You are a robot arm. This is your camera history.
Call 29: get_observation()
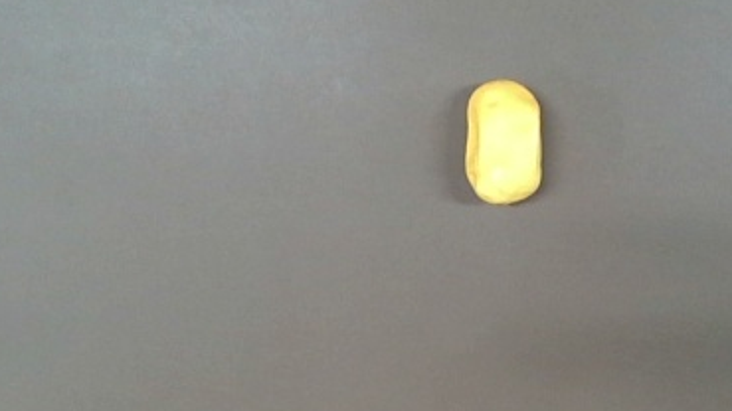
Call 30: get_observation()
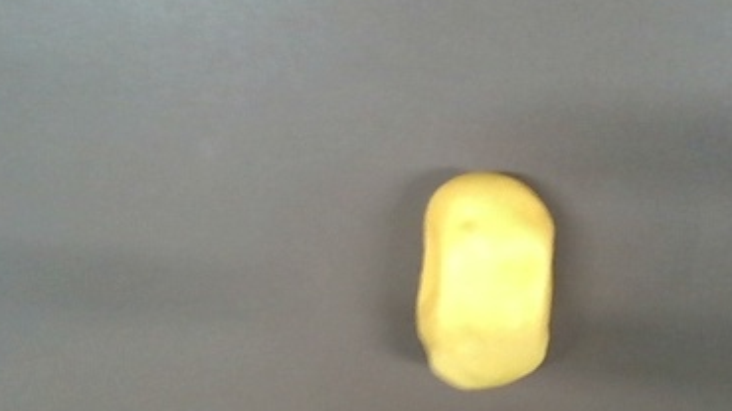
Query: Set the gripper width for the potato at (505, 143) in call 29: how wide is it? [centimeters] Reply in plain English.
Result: 5.7 cm
